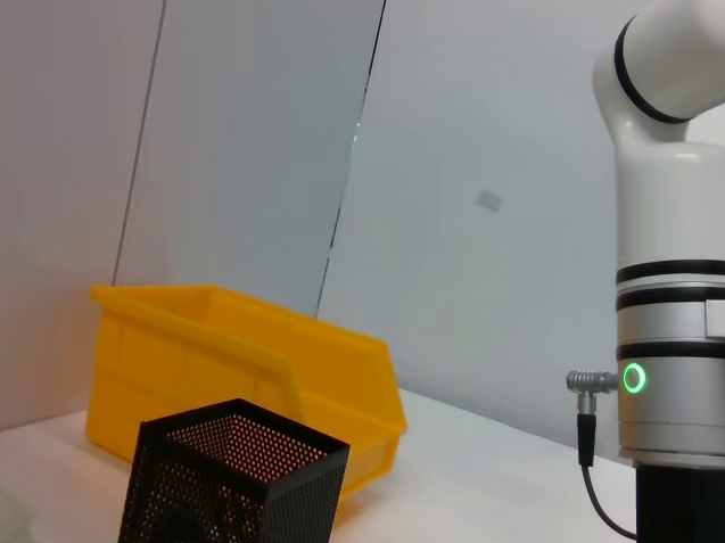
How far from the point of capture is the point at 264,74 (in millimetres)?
715

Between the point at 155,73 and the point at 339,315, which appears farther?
the point at 339,315

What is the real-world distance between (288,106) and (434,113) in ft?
0.746

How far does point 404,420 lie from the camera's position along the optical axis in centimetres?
54.6

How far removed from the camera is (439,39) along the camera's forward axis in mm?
909

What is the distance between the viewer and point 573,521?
0.604m

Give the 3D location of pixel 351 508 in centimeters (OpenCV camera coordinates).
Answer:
(-0.9, 18.0, 52.9)

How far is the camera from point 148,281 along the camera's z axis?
2.070 feet

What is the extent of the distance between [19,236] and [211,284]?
0.803 feet

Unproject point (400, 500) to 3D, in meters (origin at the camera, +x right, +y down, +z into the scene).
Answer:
(0.030, 0.186, 0.563)

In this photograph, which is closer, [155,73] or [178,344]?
[178,344]

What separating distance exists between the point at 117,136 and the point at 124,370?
188 mm

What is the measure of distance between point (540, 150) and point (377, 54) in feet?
0.835

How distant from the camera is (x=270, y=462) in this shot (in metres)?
0.361

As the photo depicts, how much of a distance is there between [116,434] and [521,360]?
0.530 meters

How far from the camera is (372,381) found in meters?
0.552

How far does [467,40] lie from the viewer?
2.944 feet

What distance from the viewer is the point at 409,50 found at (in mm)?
922

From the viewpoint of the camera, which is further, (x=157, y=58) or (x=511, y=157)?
(x=511, y=157)

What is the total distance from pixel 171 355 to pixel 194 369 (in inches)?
0.88

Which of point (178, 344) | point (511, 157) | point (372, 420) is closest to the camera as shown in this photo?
point (178, 344)

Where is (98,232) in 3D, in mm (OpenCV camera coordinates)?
(-213, -31, 561)

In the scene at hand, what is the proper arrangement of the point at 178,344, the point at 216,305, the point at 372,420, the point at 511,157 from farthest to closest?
the point at 511,157, the point at 216,305, the point at 372,420, the point at 178,344
